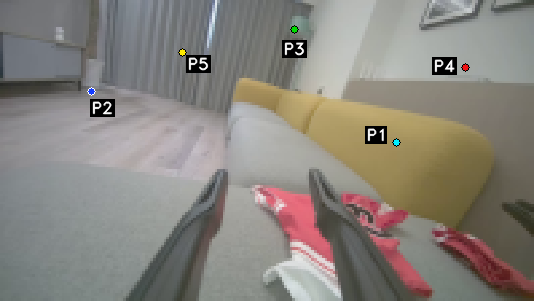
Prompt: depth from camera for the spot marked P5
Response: 3.15 m

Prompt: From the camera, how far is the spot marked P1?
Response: 0.84 m

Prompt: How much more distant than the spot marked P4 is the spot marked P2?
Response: 1.23 m

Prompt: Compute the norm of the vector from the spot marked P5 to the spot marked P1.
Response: 3.39 m

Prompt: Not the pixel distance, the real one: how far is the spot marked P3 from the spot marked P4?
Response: 2.34 m

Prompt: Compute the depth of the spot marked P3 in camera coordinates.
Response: 2.90 m

